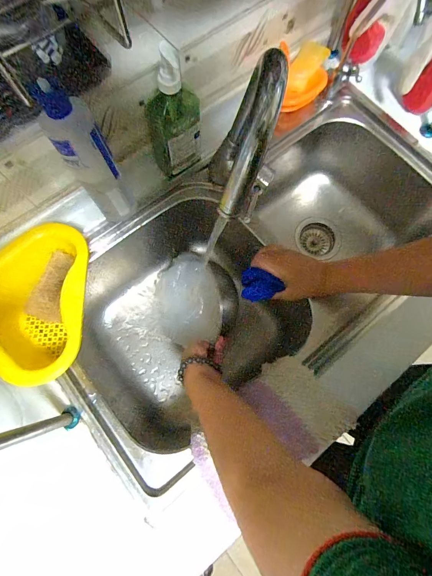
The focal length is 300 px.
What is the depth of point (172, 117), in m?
0.438
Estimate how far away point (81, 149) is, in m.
0.394
